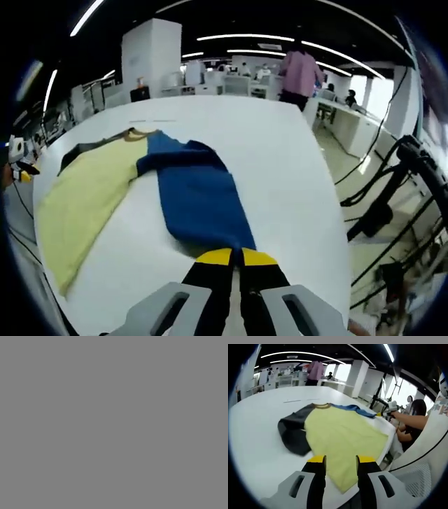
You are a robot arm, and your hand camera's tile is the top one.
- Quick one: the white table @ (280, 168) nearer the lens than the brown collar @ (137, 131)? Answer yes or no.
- yes
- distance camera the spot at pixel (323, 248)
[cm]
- roughly 13.1 centimetres
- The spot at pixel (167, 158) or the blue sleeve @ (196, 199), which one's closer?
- the blue sleeve @ (196, 199)
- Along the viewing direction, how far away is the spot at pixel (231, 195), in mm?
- roughly 183 millimetres
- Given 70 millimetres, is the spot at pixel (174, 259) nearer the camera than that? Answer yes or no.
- no
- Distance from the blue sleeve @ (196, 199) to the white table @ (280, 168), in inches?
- roughly 6.0 inches
